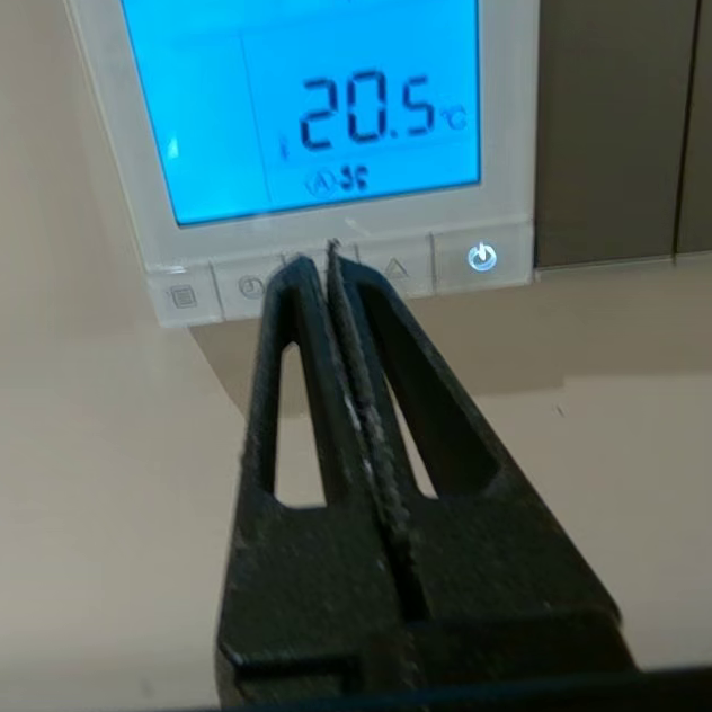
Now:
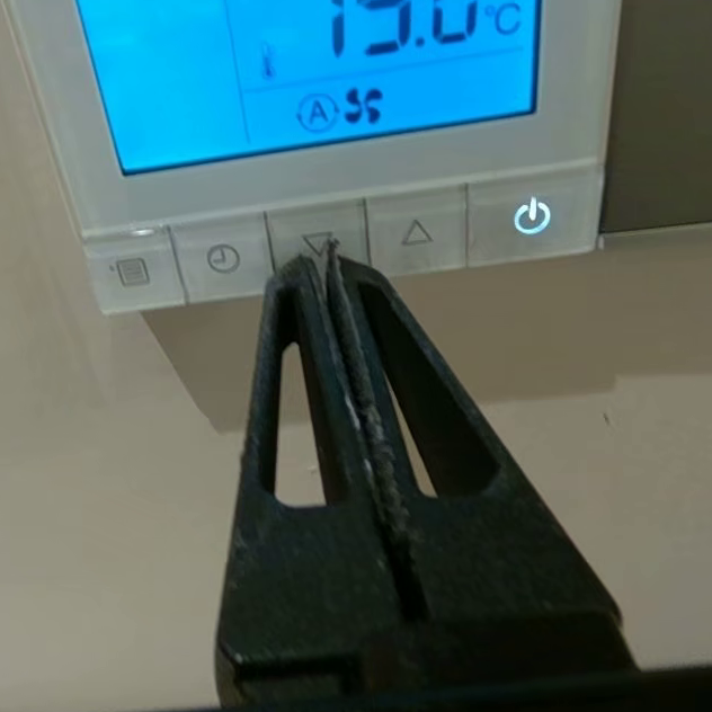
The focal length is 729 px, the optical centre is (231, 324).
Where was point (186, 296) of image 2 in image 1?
[223, 315]
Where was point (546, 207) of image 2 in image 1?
[492, 250]
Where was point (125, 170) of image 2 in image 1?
[179, 223]
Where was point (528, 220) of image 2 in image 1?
[479, 259]
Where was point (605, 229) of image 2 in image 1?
[538, 266]
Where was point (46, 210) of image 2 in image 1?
[117, 247]
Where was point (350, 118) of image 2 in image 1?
[345, 187]
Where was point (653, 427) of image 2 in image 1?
[598, 419]
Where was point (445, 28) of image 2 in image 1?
[412, 124]
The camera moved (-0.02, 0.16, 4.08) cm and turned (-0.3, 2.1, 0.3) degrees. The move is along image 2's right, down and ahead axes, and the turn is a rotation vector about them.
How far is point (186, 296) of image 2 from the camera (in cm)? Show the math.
Match in image 1: (223, 315)
Lens distortion: small
Without the rotation = (223, 315) rotated by (0.3, -2.1, -0.3) degrees = (196, 311)
Shift in y = 311 - 296 = 15 px
Pixels from centre = 311 - 324 = -13 px
Depth = (focal length * move down - pixels from centre * move ahead) / shift = (729 * 0.16 - (-13) * 4.08) / 15 = (116.64 - (-53.04)) / 15 = 169.68 / 15 = 11.3 cm
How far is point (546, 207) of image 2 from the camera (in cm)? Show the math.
Match in image 1: (492, 250)
Lens distortion: small
Without the rotation = (492, 250) rotated by (0.3, -2.1, -0.3) degrees = (462, 246)
Shift in x = 462 - 546 = -84 px
Pixels from centre = 462 - 231 = 231 px
Depth = (focal length * move right - pixels from centre * move ahead) / shift = (729 * (-0.02) - 231 * 4.08) / (-84) = (-14.58 - 942.48) / (-84) = -957.06 / (-84) = 11.4 cm
